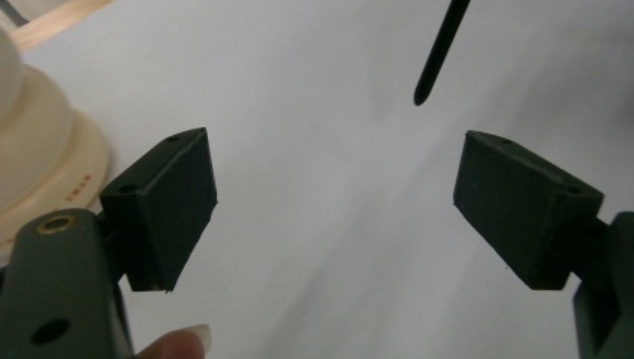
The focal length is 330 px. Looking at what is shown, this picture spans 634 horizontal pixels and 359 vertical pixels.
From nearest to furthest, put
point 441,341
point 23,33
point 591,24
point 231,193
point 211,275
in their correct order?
point 441,341
point 211,275
point 231,193
point 591,24
point 23,33

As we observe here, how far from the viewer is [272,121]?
225 mm

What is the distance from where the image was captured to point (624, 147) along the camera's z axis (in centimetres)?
19.2

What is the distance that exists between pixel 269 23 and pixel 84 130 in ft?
0.568

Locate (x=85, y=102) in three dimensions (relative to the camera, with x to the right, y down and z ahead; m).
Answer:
(-0.180, -0.060, 0.251)

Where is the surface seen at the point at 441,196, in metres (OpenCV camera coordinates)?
(0.071, 0.010, 0.185)

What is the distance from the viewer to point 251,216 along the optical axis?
0.616ft

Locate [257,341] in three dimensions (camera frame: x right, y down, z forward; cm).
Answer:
(-2.8, 7.6, 15.2)

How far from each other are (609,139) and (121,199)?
0.256 metres

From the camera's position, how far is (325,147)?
21.0cm

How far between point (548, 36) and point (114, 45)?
36.3 centimetres

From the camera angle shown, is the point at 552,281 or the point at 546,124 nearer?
the point at 552,281

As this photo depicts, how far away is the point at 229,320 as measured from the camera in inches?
6.20

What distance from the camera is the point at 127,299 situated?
0.167 m

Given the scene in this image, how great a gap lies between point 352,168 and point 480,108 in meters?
0.099

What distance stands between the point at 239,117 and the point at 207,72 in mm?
60

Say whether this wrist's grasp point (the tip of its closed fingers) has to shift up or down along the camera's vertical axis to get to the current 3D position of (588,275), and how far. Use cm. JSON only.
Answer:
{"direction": "down", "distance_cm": 2.3}

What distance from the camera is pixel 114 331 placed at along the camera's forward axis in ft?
0.159

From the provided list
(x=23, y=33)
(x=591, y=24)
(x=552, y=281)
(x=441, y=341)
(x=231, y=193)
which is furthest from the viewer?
(x=23, y=33)

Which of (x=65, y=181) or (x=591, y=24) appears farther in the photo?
(x=591, y=24)

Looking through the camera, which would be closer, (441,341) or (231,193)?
(441,341)

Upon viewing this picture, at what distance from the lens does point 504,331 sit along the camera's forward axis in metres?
0.145

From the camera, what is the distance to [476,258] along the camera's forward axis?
0.164 meters

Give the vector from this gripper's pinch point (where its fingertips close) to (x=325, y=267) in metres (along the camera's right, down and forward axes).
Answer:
(-0.001, 0.050, 0.060)

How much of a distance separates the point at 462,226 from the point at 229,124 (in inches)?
6.38

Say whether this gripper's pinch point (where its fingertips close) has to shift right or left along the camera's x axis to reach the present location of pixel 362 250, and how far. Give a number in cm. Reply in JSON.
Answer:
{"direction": "right", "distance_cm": 1.9}

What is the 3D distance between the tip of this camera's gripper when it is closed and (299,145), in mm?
107
